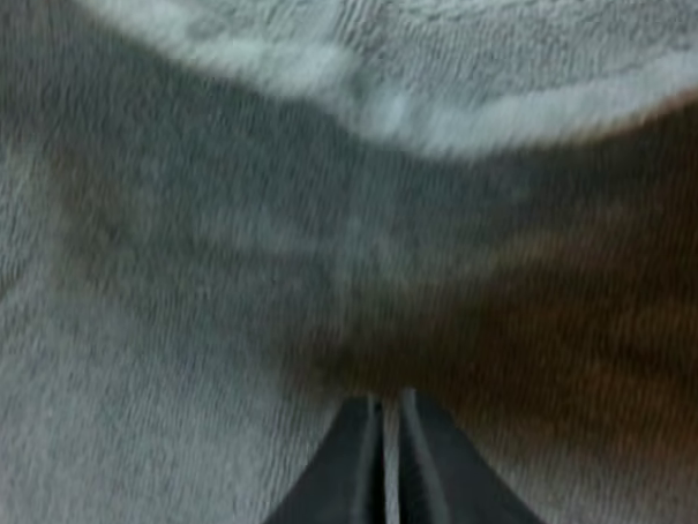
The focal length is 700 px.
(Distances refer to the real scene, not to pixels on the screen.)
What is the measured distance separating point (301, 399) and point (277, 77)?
0.10 m

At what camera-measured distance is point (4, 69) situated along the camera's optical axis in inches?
9.91

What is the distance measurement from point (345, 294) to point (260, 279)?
2.9 cm

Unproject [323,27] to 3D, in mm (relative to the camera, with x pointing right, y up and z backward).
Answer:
(-8, 71, -215)

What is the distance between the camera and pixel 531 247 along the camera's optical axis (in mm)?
195

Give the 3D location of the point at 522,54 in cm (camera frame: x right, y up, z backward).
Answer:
(4.8, 5.8, -19.8)

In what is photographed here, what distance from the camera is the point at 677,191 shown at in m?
0.18

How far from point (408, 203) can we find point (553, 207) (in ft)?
0.13

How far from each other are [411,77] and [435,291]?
0.06 m

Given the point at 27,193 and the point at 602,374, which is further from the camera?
the point at 27,193

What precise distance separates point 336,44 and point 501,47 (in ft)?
0.16

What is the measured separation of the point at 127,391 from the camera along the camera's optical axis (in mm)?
235

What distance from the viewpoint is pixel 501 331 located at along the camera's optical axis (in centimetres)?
19.7

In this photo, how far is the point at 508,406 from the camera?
0.646 ft

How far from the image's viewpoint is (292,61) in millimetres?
218

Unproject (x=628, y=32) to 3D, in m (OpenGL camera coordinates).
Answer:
(0.074, 0.061, -0.189)

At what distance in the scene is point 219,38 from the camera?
0.741ft

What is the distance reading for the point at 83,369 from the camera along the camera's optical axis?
24.1 cm

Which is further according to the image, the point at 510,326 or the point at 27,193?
the point at 27,193

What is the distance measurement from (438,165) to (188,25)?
95mm
